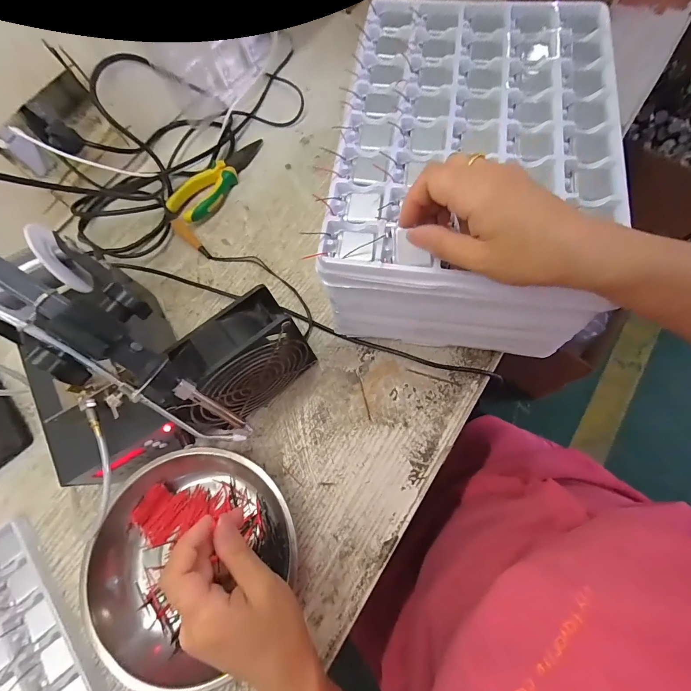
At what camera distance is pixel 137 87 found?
1.508 ft

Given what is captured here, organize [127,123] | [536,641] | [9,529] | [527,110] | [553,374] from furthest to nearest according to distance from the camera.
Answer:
[553,374] → [127,123] → [9,529] → [527,110] → [536,641]

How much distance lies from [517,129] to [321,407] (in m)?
0.317

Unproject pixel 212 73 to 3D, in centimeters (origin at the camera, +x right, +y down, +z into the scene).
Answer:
(-17.9, -36.9, 49.7)

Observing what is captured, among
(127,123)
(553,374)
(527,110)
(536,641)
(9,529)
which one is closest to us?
(536,641)

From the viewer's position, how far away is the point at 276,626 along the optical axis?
0.223 metres

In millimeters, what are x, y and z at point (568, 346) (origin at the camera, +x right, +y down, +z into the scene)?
(494, 3, 734)

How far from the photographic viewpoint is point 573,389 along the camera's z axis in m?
0.873

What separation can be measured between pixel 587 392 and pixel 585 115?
2.631 feet

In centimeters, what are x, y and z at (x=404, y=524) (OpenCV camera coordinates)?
(5.7, 17.2, 32.0)

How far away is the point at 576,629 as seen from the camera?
0.211 meters

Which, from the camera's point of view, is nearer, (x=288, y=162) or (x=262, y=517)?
(x=262, y=517)

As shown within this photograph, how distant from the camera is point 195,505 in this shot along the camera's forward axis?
0.342 metres

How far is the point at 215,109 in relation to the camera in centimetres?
51.2

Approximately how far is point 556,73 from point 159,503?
21.42 inches

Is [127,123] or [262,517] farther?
[127,123]

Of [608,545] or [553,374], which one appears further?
[553,374]

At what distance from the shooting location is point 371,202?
29.2cm

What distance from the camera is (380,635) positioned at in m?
0.405

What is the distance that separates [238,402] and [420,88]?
0.335m

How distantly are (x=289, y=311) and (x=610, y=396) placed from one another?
0.976m

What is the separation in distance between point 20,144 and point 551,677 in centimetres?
72.2

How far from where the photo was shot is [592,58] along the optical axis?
31.5 centimetres
